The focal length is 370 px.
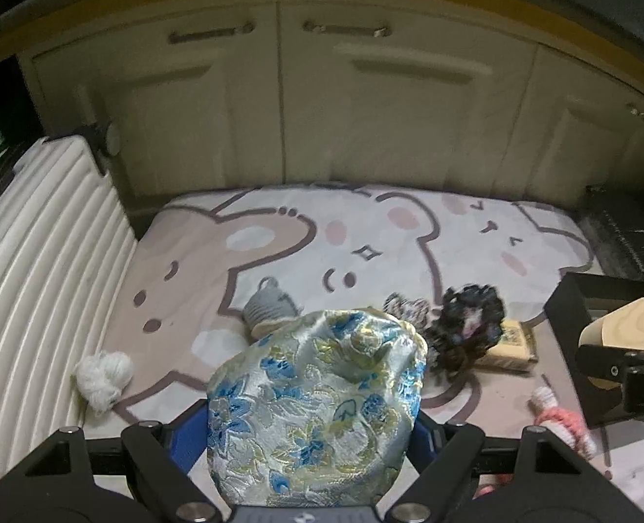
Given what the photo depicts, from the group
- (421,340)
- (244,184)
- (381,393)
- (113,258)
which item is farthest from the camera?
(244,184)

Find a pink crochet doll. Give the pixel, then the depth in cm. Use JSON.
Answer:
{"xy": [561, 426], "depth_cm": 25.9}

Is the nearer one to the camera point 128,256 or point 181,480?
point 181,480

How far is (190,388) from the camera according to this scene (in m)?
0.328

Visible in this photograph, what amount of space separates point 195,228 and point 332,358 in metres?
0.419

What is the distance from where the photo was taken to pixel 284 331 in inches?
5.42

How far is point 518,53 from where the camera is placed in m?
0.398

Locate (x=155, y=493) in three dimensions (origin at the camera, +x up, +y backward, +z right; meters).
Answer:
(-0.046, -0.058, -0.034)

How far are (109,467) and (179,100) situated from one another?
0.484m

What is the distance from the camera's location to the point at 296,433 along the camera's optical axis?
4.46 inches

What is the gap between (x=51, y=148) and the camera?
0.318m

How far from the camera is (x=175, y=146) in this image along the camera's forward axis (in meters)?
0.497

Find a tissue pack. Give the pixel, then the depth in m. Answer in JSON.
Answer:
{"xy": [512, 348], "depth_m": 0.344}

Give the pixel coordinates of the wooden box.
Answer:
(625,331)

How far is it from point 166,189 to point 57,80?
26.2 centimetres

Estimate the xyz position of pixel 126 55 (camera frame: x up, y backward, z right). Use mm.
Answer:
(286, -378, -247)

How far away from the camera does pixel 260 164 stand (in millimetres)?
541

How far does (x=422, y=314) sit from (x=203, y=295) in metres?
0.249

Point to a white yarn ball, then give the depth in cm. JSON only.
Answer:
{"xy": [101, 378], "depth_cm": 29.5}

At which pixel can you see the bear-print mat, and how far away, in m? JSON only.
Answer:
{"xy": [255, 238], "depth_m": 0.482}

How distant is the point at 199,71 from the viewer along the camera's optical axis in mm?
417

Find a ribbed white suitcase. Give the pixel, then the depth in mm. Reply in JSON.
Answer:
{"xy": [11, 306], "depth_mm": 225}

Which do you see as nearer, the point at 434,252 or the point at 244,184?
the point at 434,252
